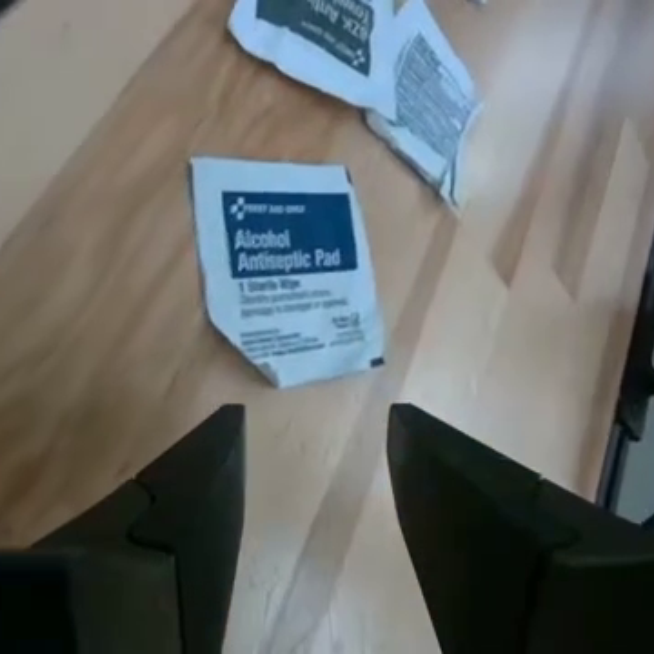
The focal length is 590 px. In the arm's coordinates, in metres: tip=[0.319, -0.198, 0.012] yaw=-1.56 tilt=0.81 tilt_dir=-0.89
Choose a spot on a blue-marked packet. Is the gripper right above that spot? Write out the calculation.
Blue-marked packet: pixel (286, 262)
Spot straight below the gripper: (249, 431)
Gap right in the picture ≈ 0.007 m
Gap up in the picture ≈ 0.037 m
Picture right, in the arm's axes = (cos(yaw), sin(yaw)) = (cos(-1.56), sin(-1.56)) = (0.011, -1.000)
Picture up, in the arm's axes = (-sin(yaw), cos(yaw)) = (1.000, 0.011)
Move = gap right * picture right + gap up * picture up = 0.007 * (0.011, -1.000) + 0.037 * (1.000, 0.011) = (0.037, -0.007) m
Target = tip + move = (0.319, -0.198) + (0.037, -0.007) = (0.356, -0.205) m
Length of the move = sqrt(0.037^2 + (-0.007)^2) = 0.038 m
Lined up (within 0.02 m)? 0.038 >= 0.02, so no
